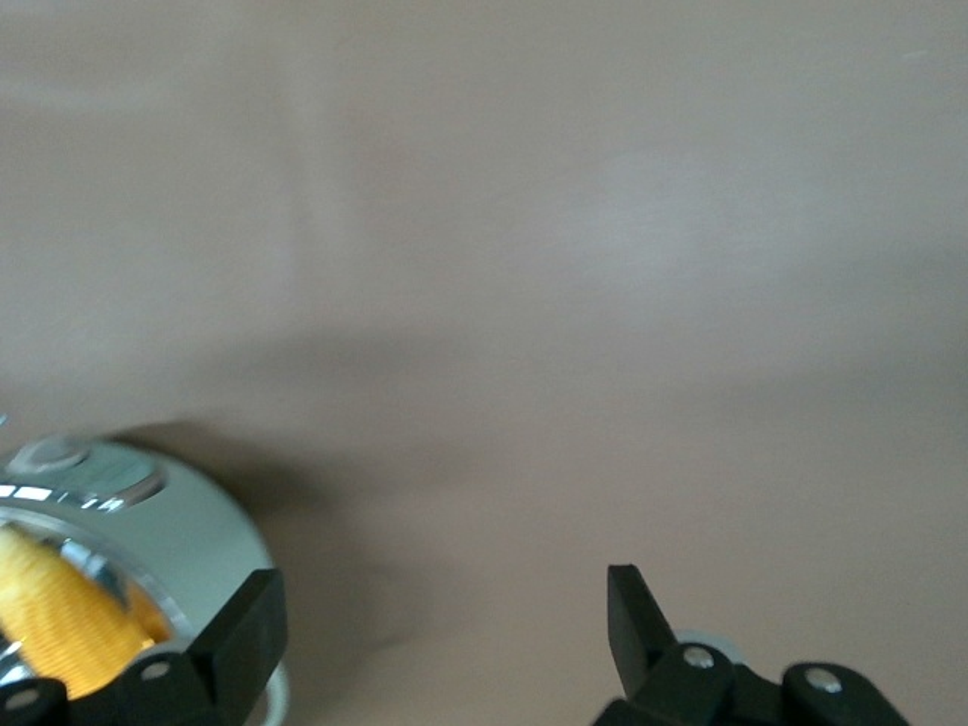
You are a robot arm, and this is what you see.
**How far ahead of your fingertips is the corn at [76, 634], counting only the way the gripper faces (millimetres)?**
Still 187 mm.

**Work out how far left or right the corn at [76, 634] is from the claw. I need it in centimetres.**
I'd say 24.5 cm left.

